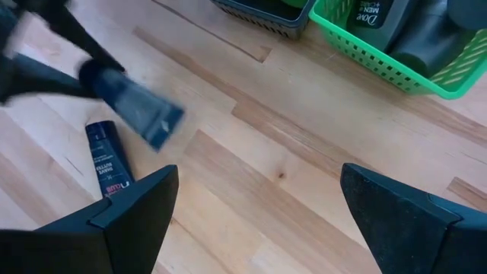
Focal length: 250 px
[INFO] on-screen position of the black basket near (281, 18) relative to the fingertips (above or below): Above
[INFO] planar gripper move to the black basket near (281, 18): Right 1.8cm and up 7.2cm
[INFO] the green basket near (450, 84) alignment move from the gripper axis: Right 12.5cm and up 3.1cm
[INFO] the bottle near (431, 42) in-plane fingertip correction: Right 11.6cm and up 5.7cm
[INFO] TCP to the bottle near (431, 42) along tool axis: 8.1cm
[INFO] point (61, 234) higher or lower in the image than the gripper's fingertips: Lower
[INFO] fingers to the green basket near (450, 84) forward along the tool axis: 6.5cm
